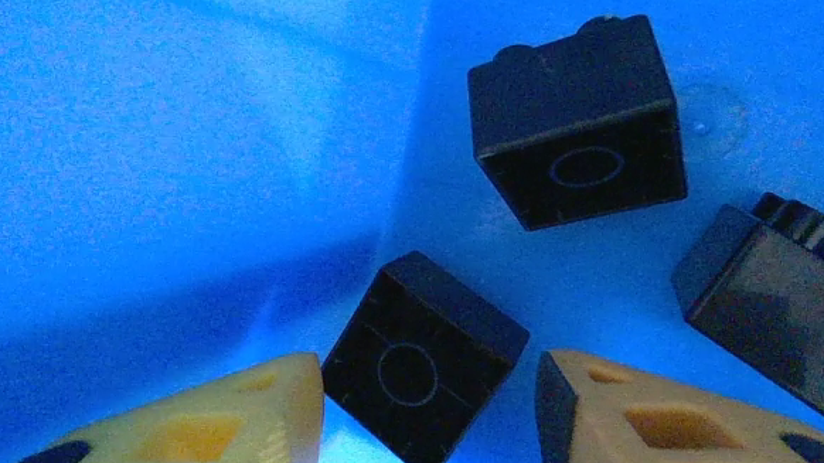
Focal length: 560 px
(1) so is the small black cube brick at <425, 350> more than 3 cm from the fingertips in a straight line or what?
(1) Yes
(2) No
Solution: (2)
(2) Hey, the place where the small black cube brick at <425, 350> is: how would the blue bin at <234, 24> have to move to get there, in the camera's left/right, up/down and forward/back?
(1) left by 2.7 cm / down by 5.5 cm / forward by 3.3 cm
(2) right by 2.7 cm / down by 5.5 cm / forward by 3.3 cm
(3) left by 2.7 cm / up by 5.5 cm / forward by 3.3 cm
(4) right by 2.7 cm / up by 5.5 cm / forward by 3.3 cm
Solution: (2)
